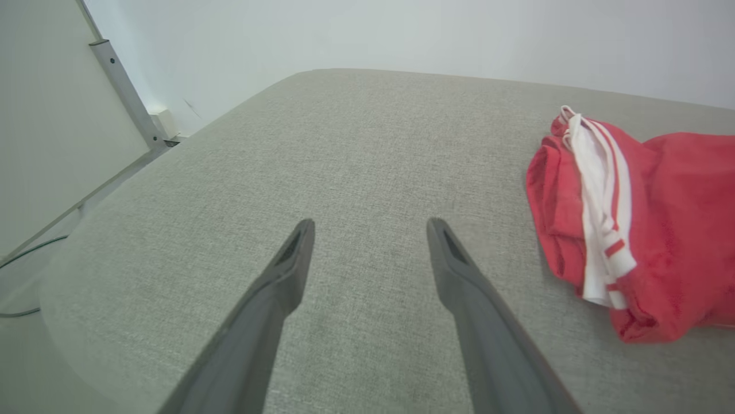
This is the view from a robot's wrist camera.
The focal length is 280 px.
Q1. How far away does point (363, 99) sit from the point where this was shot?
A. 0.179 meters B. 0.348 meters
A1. B. 0.348 meters

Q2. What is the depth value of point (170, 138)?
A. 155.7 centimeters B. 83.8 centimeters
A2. B. 83.8 centimeters

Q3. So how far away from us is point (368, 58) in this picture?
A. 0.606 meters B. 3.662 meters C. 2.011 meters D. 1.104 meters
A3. A. 0.606 meters

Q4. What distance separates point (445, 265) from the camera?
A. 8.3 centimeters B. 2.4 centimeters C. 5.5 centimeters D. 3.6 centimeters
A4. A. 8.3 centimeters

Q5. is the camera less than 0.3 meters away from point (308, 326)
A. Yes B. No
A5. A. Yes

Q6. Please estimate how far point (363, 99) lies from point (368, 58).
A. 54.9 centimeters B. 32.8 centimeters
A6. B. 32.8 centimeters

